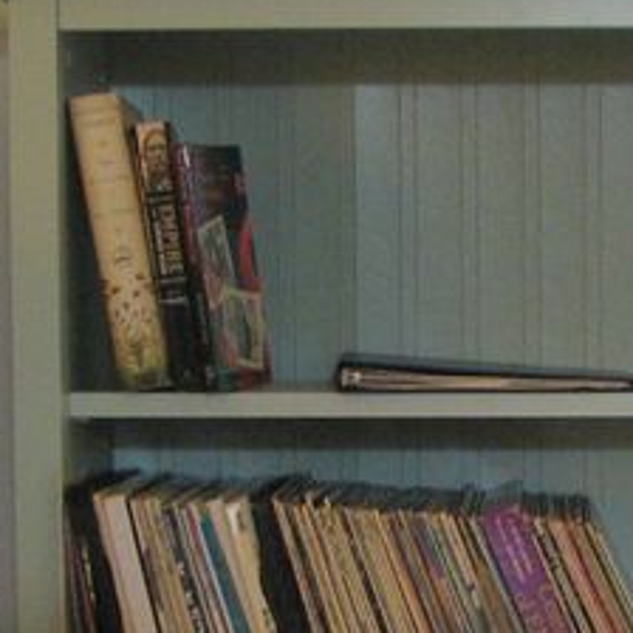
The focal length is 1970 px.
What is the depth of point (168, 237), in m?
1.54
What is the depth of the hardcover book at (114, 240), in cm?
154.1
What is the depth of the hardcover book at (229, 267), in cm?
156.2
